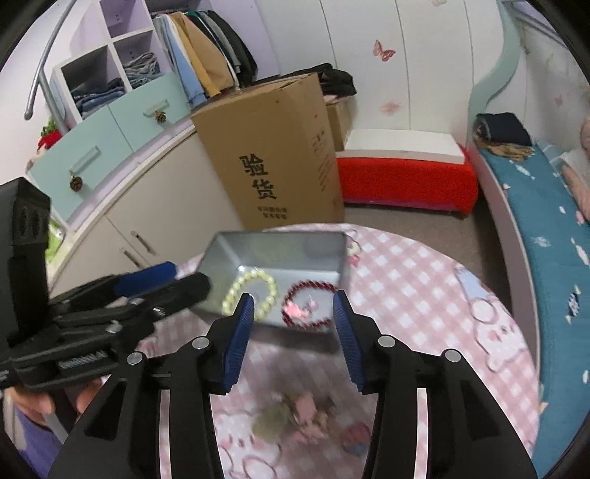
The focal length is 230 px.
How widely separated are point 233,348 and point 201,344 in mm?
12

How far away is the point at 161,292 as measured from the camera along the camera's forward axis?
0.110 m

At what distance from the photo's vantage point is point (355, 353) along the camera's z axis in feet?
0.252

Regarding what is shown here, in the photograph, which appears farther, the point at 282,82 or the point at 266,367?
the point at 282,82

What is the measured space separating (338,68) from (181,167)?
1017 mm

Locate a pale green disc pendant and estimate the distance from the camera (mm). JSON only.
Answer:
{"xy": [269, 424], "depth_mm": 160}

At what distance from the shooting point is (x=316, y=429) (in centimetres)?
14.2

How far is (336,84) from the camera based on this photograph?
90.2 centimetres

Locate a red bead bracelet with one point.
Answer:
(310, 284)

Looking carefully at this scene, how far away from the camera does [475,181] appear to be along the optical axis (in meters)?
0.852

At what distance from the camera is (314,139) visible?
0.780 meters

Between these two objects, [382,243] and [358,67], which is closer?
[382,243]

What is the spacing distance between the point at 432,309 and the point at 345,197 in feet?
3.777

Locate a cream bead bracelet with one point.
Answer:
(271, 286)

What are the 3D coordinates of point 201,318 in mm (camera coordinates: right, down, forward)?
(-92, 75, 213)

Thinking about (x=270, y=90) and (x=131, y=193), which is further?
(x=131, y=193)

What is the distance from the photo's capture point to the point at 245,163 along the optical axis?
2.830ft

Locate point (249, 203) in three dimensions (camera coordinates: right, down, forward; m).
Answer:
(-0.194, -0.196, 1.054)

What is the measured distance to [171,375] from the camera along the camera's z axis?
0.203ft

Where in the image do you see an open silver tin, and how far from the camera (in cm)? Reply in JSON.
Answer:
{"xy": [273, 247], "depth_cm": 24.6}

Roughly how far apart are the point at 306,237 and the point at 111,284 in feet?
0.601
